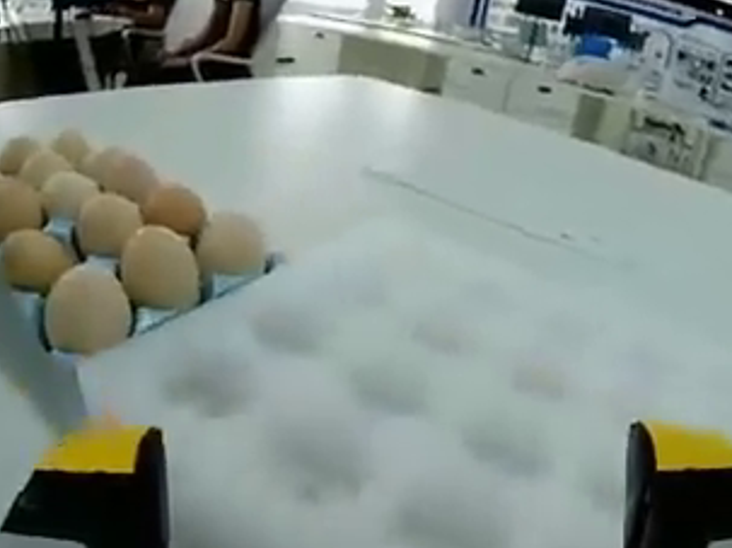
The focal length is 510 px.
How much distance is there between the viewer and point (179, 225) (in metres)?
0.28

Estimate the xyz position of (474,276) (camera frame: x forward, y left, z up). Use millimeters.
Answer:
(314, -67, -2)

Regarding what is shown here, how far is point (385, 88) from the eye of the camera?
111.5cm

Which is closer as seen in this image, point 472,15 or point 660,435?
point 660,435

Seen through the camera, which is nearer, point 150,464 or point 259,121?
point 150,464

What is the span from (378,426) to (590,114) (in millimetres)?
2938

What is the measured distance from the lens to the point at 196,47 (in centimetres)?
224.9

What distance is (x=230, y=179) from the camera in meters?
0.47

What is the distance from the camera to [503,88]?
261.7 centimetres

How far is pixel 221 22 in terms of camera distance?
7.097 feet

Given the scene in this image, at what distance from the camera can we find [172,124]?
1.986ft

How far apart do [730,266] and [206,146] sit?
2.050ft

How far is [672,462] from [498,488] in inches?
3.96

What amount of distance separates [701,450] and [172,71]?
2.56m

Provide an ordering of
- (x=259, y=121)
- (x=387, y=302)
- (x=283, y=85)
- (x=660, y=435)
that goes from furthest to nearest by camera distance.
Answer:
(x=283, y=85)
(x=259, y=121)
(x=387, y=302)
(x=660, y=435)

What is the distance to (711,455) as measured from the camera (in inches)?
3.13

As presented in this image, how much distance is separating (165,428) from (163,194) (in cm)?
16.1

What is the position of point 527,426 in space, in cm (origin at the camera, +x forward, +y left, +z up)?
(20.2, -6.7, -6.6)

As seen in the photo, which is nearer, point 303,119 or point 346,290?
point 346,290

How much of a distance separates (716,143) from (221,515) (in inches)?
113.42

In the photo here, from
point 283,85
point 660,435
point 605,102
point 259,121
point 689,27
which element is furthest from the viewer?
point 689,27

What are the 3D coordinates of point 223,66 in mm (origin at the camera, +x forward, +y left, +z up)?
(2169, 677, 944)

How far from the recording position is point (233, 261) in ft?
0.89
